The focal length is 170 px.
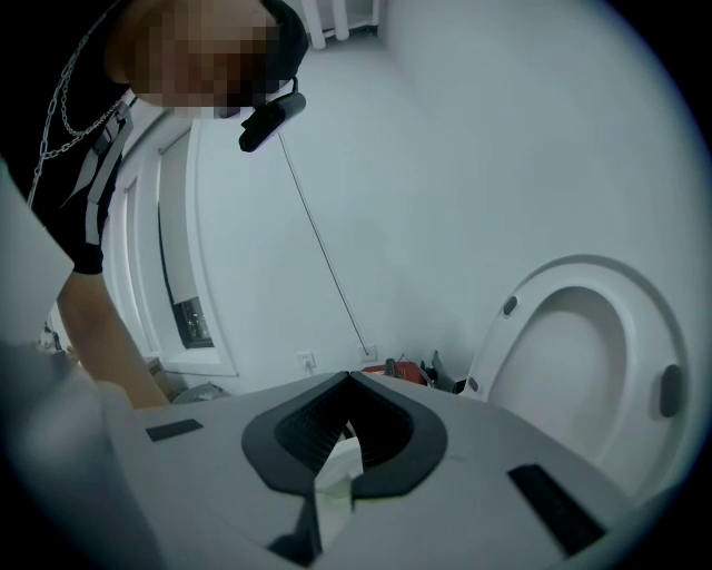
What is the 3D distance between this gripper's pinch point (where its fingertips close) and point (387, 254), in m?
0.682

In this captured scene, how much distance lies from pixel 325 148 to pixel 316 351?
100.9cm

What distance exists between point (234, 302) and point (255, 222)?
442 millimetres

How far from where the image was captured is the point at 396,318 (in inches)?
30.45

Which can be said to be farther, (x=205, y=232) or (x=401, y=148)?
(x=205, y=232)

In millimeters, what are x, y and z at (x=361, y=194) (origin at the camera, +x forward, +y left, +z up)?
(701, -35, 435)

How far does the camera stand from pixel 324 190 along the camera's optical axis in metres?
0.705

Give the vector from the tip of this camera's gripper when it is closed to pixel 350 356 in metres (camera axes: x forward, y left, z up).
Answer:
(0.701, 0.005, -0.280)

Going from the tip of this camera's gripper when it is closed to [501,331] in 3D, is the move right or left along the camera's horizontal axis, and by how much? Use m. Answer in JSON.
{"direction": "right", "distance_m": 0.264}

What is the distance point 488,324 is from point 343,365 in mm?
807

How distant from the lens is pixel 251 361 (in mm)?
850

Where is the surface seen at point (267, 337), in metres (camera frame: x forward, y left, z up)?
(0.820, 0.455, -0.254)

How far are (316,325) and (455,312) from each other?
68.8 centimetres

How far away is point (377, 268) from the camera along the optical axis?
74.6 cm

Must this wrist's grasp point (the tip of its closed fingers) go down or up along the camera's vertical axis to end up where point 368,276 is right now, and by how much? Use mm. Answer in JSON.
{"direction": "up", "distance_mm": 114}

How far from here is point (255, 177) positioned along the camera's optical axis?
0.704m

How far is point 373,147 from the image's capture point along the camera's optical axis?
660 mm

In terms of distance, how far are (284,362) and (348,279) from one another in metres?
0.567

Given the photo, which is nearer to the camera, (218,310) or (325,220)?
(325,220)

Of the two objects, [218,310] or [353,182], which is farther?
[218,310]

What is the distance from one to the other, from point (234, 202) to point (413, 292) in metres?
1.032

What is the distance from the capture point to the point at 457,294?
2.430 ft

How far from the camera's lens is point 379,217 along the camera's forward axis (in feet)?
2.337

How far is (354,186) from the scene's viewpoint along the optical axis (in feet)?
2.284

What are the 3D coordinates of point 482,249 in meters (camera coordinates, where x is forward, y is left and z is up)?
(0.699, -0.635, 0.198)
